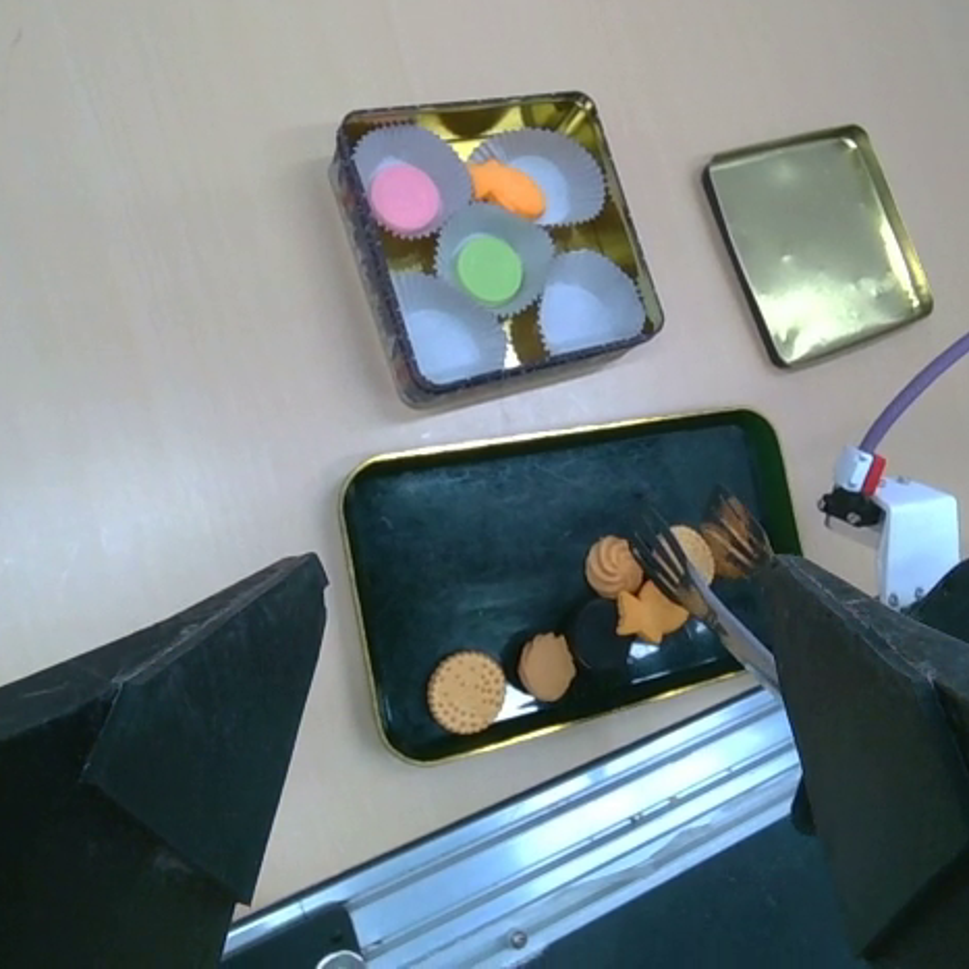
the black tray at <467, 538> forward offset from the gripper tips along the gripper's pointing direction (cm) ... 21
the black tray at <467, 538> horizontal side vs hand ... left
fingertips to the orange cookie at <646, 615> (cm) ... 39
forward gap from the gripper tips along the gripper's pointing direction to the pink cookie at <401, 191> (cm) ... 38
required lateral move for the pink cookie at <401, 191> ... left
